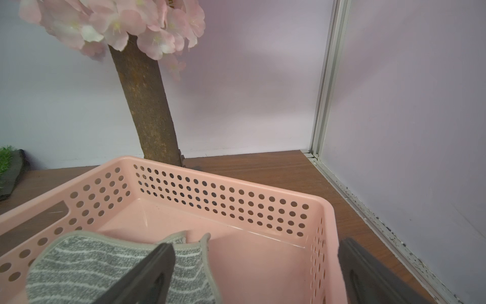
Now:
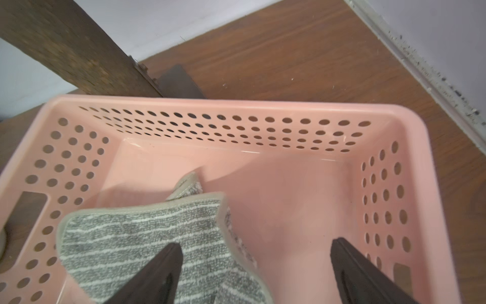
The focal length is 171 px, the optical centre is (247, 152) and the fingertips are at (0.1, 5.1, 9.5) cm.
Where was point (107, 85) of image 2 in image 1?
[162, 157]
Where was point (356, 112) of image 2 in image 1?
[300, 197]
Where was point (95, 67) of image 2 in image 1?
[163, 146]
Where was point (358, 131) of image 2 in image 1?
[303, 213]
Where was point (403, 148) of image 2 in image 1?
[324, 227]
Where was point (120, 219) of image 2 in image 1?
[108, 249]
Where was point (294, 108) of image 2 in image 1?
[265, 188]
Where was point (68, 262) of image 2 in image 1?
[37, 276]
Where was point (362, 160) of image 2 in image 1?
[311, 244]
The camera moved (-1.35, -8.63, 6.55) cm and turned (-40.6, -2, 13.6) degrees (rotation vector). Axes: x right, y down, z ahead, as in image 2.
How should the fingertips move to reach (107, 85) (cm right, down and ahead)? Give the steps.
Same point in image 1: (162, 157)
Lens distortion: small, but non-square pixels can throw off triangulation
Estimated depth ≈ 16.7 cm
Right of the camera ≈ -13.7 cm
Down from the camera ≈ -6.2 cm
From the fingertips = (right, down, depth) - fingertips = (-13.7, -6.2, 16.7) - (0.1, 5.1, 9.5) = (-13.8, -11.3, 7.2) cm
Between the fingers? no
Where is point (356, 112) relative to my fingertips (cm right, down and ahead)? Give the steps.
Same point in image 1: (300, 197)
Lens distortion: small, but non-square pixels can throw off triangulation
Estimated depth ≈ 11.9 cm
Right of the camera ≈ 7.6 cm
Down from the camera ≈ -2.6 cm
From the fingertips = (right, down, depth) - fingertips = (7.6, -2.6, 11.9) - (0.1, 5.1, 9.5) = (7.5, -7.7, 2.4) cm
Between the fingers? no
